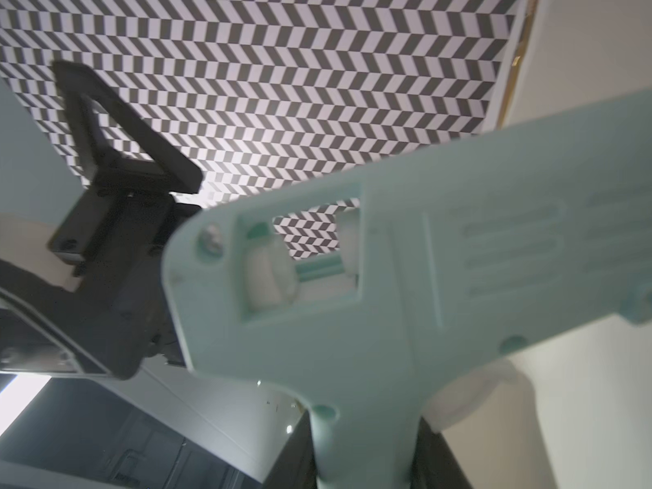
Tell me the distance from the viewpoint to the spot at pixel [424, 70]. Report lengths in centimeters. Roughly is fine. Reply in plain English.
Somewhere near 36 cm.
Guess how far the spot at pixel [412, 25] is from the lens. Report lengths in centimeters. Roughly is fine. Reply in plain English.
Approximately 33 cm.
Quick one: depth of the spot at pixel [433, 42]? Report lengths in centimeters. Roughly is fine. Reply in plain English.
It's about 33 cm away.
